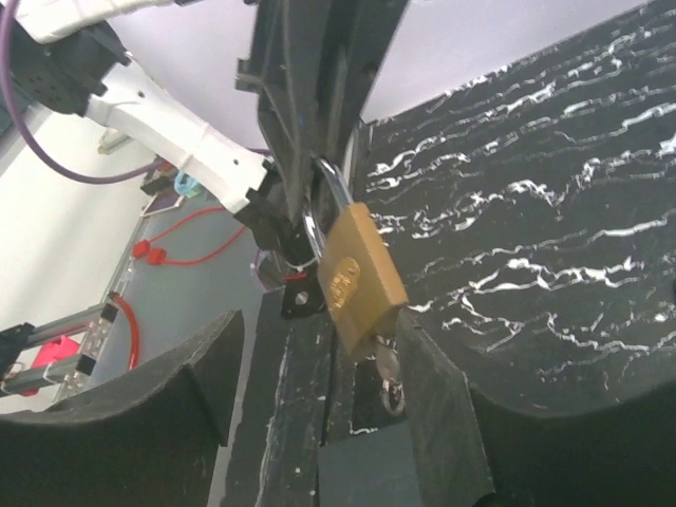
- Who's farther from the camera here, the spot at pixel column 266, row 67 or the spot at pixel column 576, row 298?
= spot at pixel column 576, row 298
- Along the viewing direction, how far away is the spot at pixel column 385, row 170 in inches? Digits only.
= 27
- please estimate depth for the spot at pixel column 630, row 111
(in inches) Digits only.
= 20
